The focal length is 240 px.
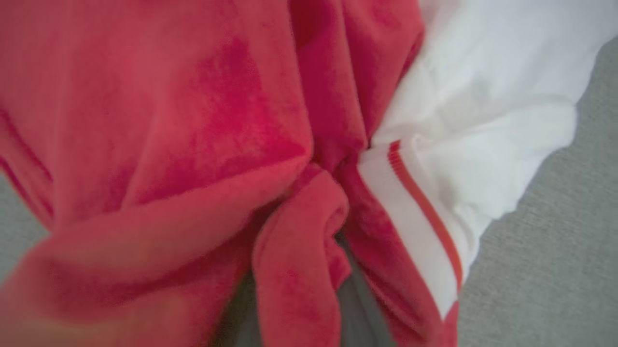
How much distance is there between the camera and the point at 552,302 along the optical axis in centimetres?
9.7

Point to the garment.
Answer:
(193, 120)

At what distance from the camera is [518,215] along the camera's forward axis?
9.4 cm

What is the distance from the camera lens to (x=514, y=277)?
0.310ft

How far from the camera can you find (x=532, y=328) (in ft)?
0.317

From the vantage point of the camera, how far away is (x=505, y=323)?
3.73 inches

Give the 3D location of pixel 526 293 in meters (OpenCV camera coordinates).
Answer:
(0.094, 0.055, 0.095)

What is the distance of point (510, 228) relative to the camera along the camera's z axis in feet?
0.307

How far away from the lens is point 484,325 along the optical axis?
9.4cm

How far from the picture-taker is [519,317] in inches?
3.76

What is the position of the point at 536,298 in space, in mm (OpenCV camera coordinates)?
(100, 58, 96)
